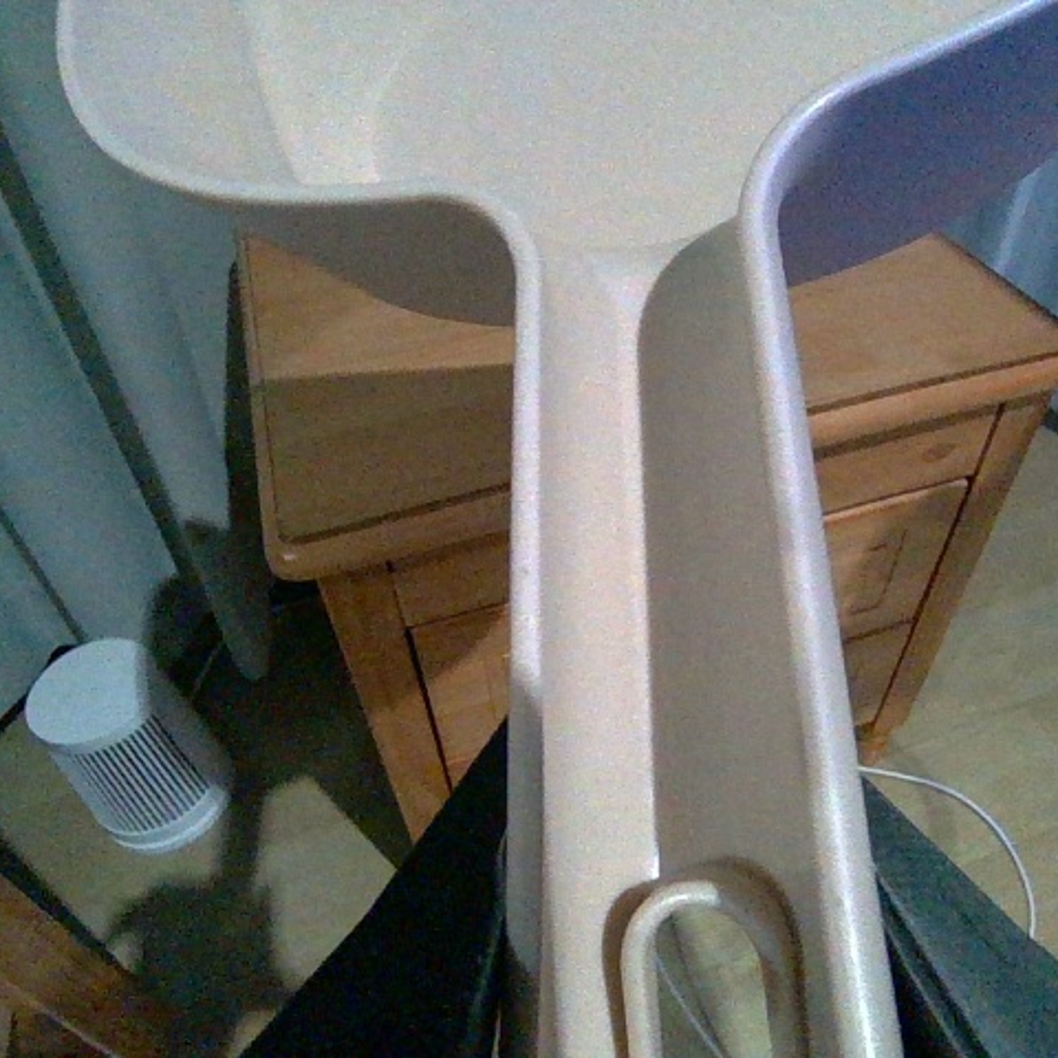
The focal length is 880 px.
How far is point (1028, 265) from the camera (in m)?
1.03
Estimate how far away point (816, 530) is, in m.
0.07
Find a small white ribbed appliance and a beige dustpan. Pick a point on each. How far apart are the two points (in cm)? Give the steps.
Small white ribbed appliance: at (124, 739), depth ≈ 73.7 cm
Beige dustpan: at (664, 554), depth ≈ 9.8 cm
Offset across the image ≈ 42.3 cm
Depth offset = 73.7 - 9.8 = 63.9 cm
Distance = √(offset across the image² + depth offset²) = √(42.3² + 63.9²) = 76.6 cm
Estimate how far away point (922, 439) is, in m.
0.54
